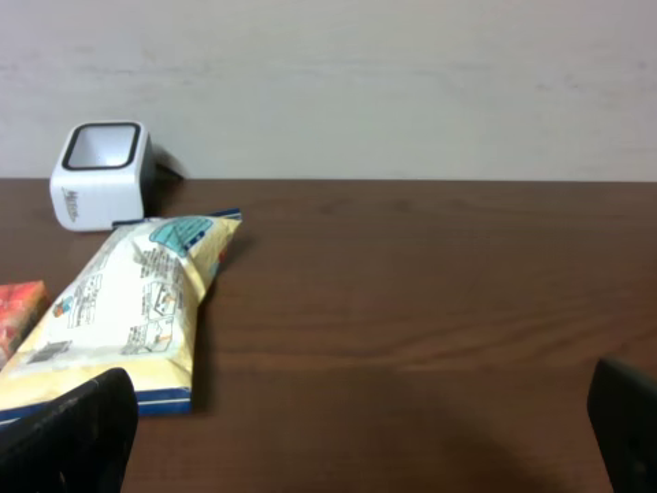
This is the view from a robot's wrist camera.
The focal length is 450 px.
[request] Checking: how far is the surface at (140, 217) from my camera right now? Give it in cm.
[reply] 48.9 centimeters
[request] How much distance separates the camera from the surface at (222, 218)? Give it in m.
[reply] 0.413 meters
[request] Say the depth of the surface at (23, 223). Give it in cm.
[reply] 51.1 centimeters
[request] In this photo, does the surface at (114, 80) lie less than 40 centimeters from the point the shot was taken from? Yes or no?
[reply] no
